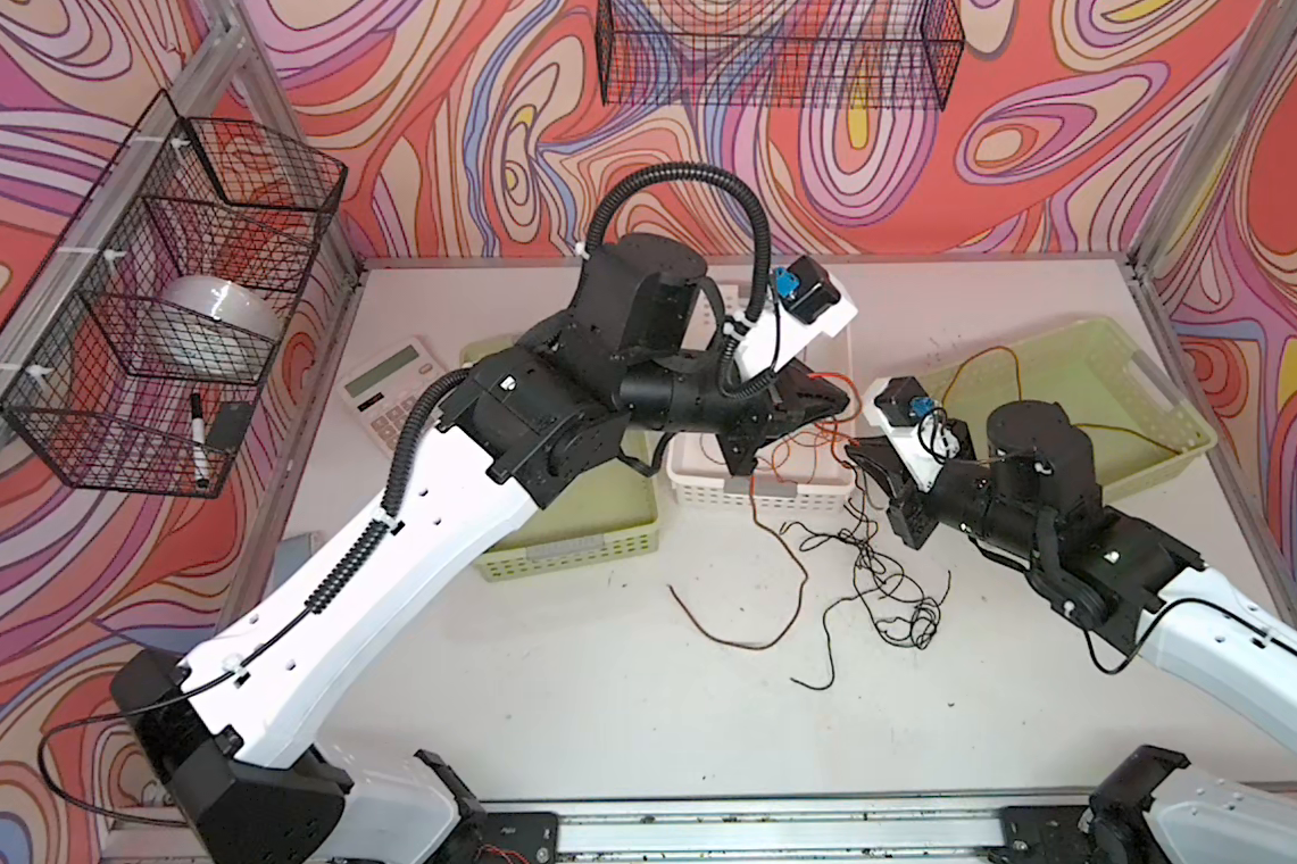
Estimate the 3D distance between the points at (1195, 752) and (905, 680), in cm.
26.3
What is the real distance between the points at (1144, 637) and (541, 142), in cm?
90.2
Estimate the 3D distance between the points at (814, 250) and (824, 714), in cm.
68.3
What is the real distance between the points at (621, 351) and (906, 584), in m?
0.545
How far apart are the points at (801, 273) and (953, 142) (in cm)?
71.9
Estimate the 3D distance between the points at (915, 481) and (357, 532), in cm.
42.5
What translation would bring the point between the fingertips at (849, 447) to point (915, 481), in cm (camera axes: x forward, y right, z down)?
-9.8, 3.7, 1.5
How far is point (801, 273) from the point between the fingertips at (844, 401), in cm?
13.9
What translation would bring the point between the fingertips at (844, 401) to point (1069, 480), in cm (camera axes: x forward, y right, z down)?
-5.2, 14.7, 5.0
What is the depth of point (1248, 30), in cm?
101.4
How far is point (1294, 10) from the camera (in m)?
0.967
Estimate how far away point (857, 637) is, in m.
0.881
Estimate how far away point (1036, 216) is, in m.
1.246
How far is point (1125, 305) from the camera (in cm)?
121.0
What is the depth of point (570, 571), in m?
0.912
